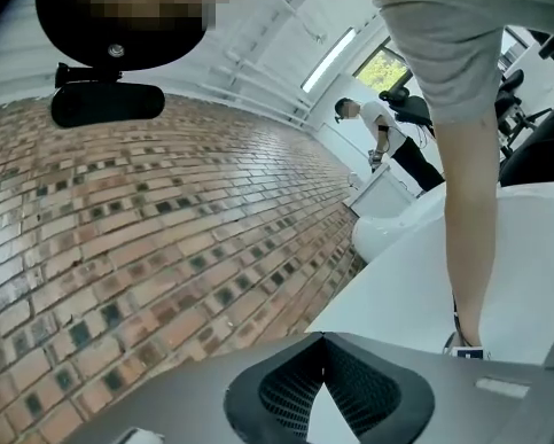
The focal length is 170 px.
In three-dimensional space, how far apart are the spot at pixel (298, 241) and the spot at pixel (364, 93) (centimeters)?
340.2 cm
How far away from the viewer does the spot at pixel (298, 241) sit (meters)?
0.791 m
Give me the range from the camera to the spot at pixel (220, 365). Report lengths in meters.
0.063 m
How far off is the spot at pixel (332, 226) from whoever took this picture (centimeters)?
106.8 cm
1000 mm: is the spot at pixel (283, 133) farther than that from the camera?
yes
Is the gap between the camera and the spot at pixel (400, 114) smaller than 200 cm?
yes
